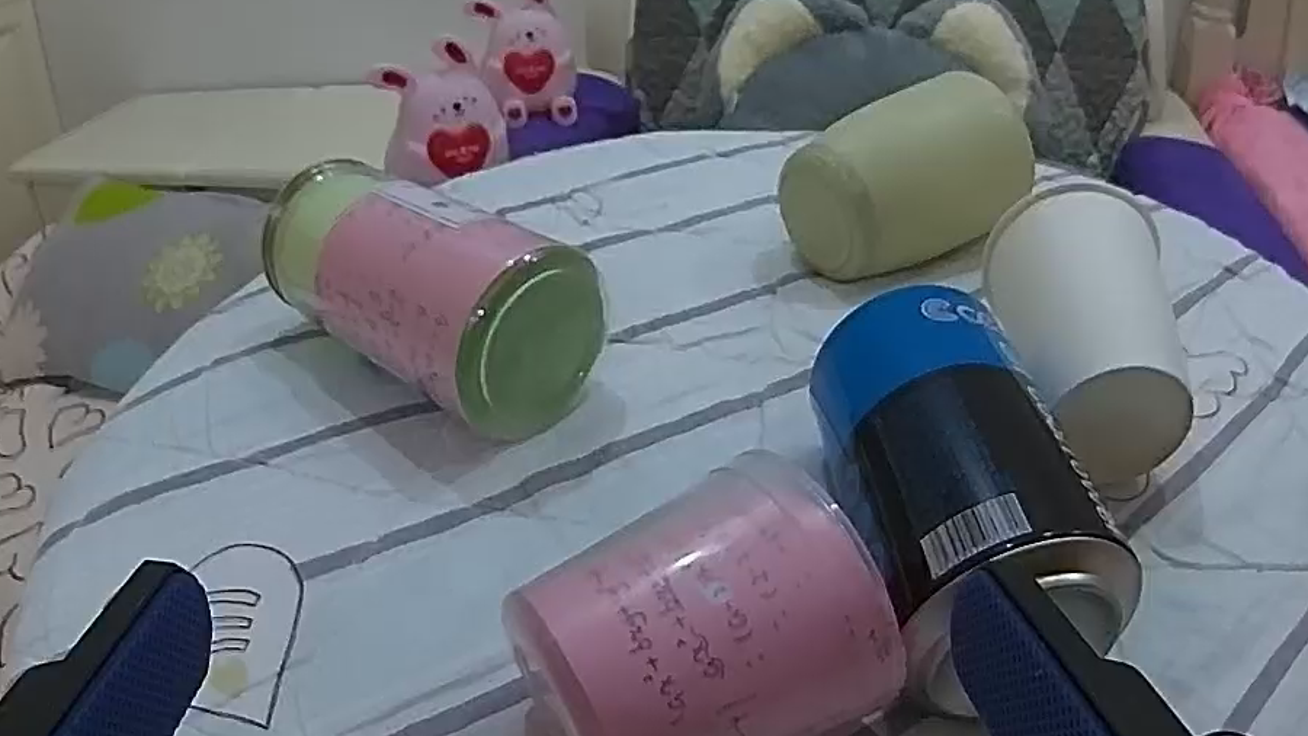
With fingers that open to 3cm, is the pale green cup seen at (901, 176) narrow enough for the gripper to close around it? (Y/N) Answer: N
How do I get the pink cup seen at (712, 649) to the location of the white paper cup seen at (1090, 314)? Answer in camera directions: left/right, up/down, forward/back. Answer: 13.1cm right, then 6.2cm up, then 8.2cm forward
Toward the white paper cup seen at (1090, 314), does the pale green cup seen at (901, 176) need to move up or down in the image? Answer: Down
